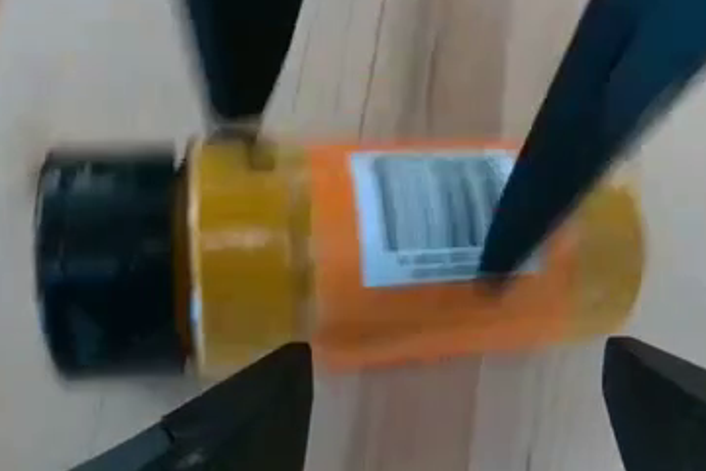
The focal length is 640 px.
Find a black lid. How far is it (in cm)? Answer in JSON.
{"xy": [104, 250], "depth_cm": 10.7}
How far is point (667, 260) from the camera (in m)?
0.18
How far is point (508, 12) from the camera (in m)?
0.18
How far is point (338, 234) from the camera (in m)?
0.11
